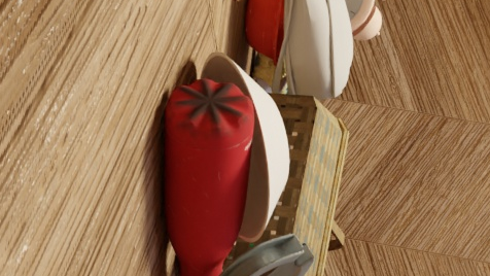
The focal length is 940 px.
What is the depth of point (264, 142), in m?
0.842
